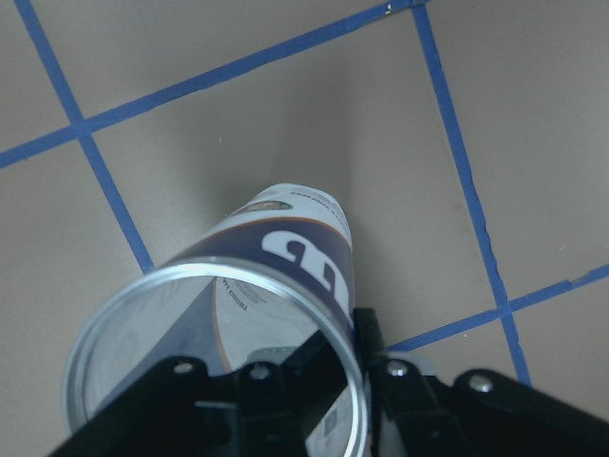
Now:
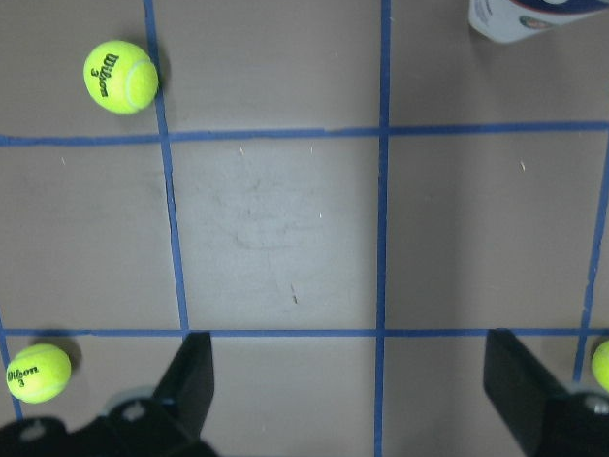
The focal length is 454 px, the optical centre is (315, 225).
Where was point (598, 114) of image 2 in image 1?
[477, 305]
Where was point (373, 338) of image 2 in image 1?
out of view
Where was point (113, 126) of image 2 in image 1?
out of view
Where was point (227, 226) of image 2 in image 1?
out of view
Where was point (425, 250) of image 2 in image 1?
out of view
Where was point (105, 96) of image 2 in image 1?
out of view
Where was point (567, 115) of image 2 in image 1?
[439, 320]
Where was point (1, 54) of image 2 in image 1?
out of view
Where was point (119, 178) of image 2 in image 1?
out of view
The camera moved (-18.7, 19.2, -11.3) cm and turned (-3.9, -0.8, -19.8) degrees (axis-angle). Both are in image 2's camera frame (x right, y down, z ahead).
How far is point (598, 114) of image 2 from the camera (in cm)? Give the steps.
Match in image 1: (477, 305)
Lens distortion: small
Without the rotation = (477, 305) rotated by (3.9, 0.8, 19.8) degrees = (451, 325)
Shift in y = 325 - 114 = 211 px
Pixels from centre = 325 - 225 = 100 px
Depth = (focal length · move down - pixels from centre · move ahead) / shift = (454 · 19.2 - 100 · (-11.3)) / 211 = (8716.8 - (-1130)) / 211 = 9846.8 / 211 = 46.7 cm
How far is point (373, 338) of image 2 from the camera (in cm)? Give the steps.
Match in image 1: out of view, so can't triangulate
Estimated depth ≈ 54.6 cm
